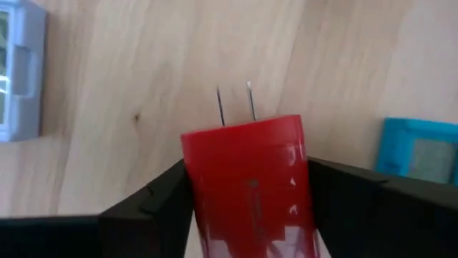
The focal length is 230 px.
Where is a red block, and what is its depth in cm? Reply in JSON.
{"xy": [250, 180], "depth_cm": 8.3}
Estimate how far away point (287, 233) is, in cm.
8.3
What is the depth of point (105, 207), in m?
0.118
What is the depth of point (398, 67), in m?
0.111
